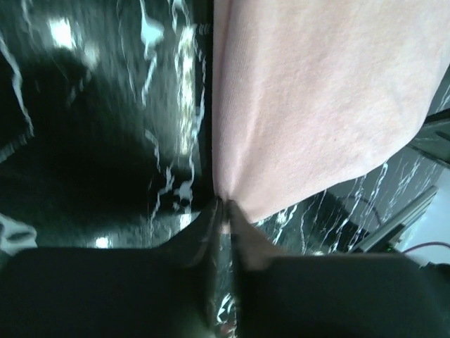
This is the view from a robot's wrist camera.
What is the depth gap between the gripper fingertips and the pink cloth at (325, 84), along the approach direction only? No need to be exact. Spell it out. -> six centimetres
left or right of the gripper, the pink cloth? -> right
